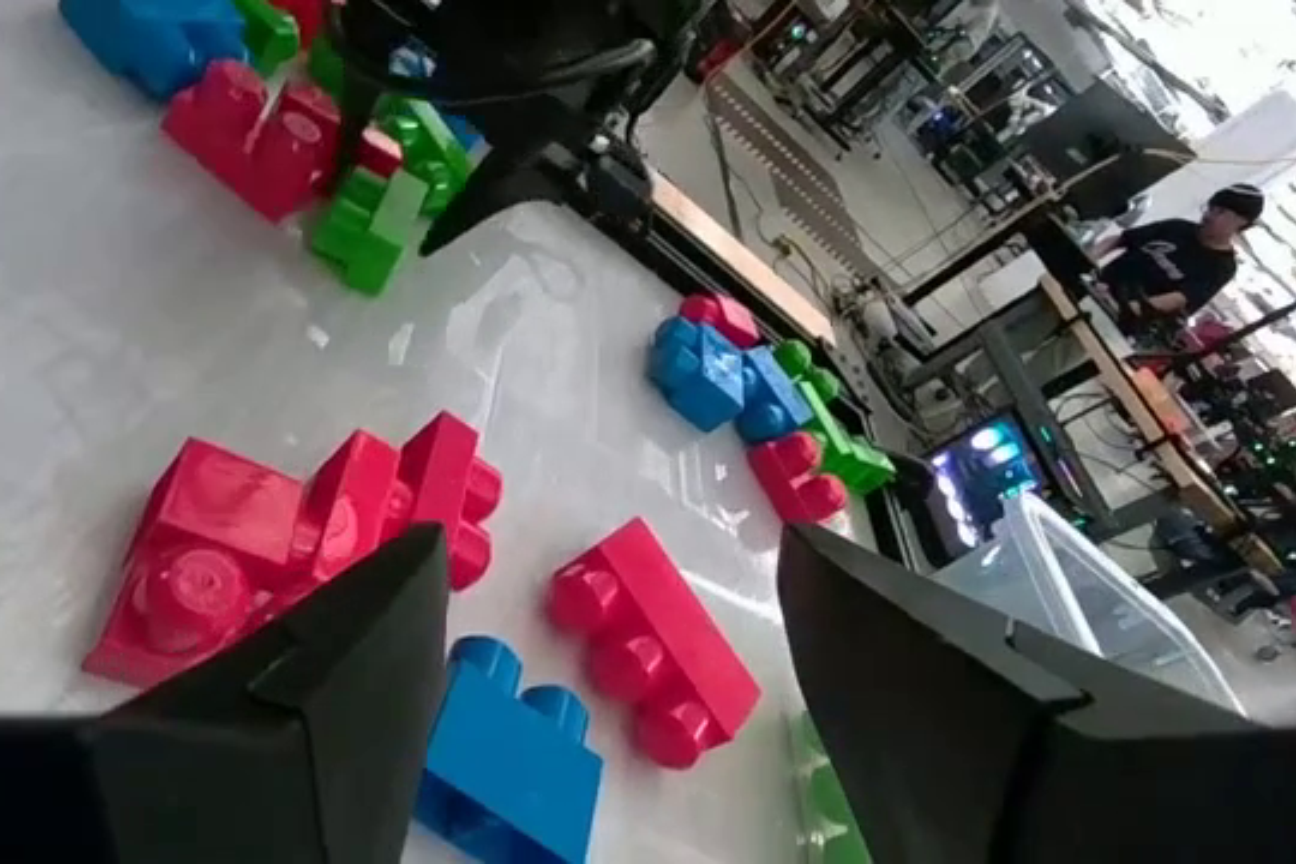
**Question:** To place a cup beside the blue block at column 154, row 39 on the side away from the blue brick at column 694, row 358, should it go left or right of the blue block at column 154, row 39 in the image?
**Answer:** left

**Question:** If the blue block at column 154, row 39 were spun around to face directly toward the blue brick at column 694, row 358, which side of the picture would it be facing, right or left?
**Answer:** right

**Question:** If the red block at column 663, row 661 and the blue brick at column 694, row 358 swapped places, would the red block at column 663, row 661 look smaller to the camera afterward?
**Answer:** yes

